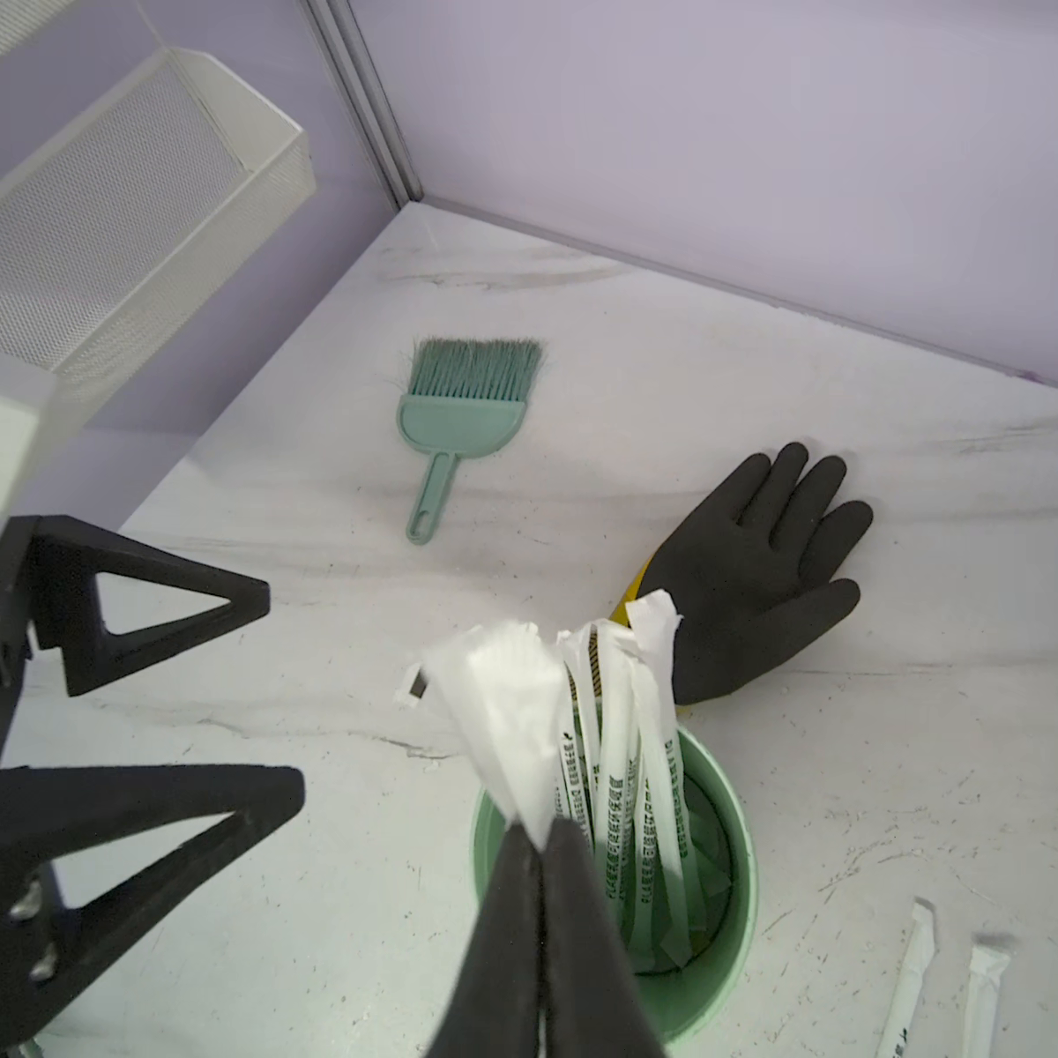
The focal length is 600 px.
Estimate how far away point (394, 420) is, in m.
0.543
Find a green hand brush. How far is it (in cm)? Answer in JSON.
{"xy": [461, 409], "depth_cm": 52.2}
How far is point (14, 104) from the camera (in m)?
0.417
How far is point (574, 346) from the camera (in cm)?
53.4
